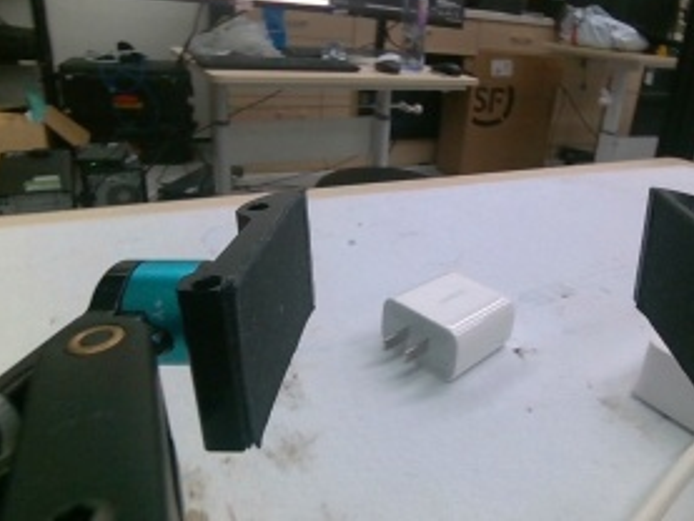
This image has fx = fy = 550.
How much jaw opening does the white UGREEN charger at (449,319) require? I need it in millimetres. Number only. 57
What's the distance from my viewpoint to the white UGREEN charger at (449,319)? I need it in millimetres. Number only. 251
